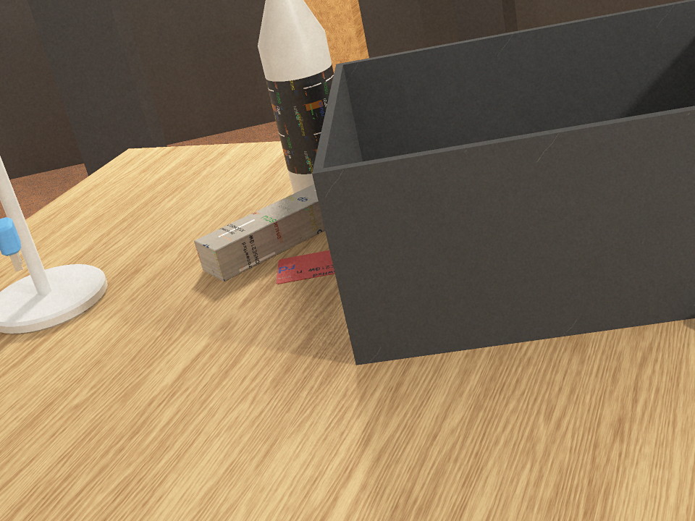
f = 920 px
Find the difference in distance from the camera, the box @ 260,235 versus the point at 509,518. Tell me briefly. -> Depth difference is 38.2 centimetres.
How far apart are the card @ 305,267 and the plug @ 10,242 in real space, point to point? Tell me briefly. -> About 28.6 centimetres, straight-line.
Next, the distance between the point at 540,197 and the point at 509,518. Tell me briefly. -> I'd say 23.6 centimetres.
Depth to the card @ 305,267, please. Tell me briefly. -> It's roughly 92.4 centimetres from the lens.
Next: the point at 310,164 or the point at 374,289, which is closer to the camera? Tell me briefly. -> I'd say the point at 374,289.
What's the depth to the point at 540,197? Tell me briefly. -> 67.3 centimetres, roughly.
